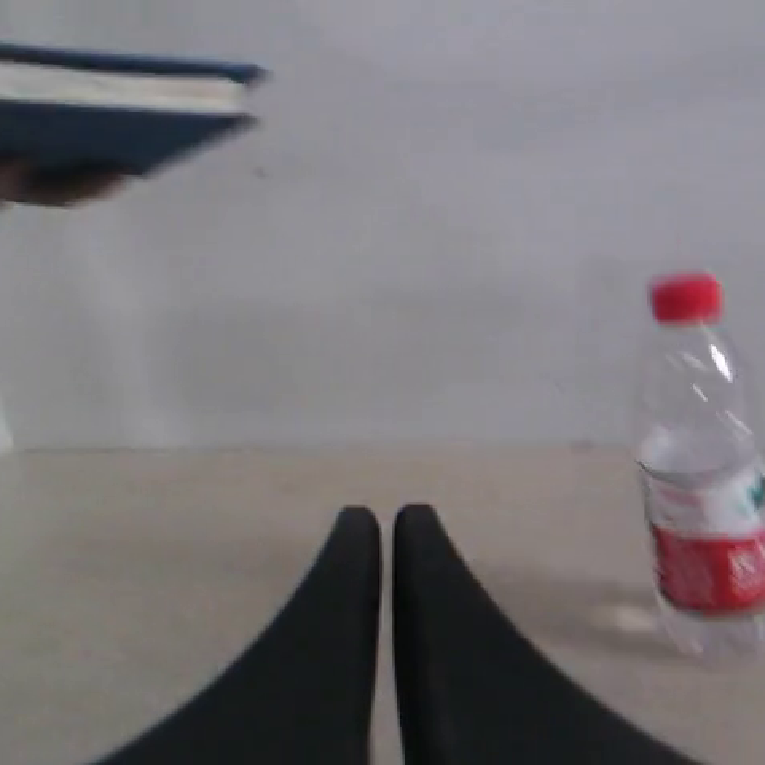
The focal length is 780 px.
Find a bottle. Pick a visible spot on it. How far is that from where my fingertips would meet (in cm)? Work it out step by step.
Where the fingertips would meet: pixel (390, 558), depth ≈ 12.0 cm
Bottle: pixel (706, 485), depth ≈ 41.6 cm
Forward = object depth - fingertip depth = 41.6 - 12.0 = 29.6 cm
Right of the fingertips ≈ 16.5 cm
Down from the fingertips ≈ 3.9 cm
Distance = sqrt(forward^2 + right^2 + down^2) = sqrt(29.6^2 + 16.5^2 + 3.9^2) = 34.1 cm
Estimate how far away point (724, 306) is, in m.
0.63
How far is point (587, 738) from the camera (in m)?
0.06
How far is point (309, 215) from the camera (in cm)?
77.3
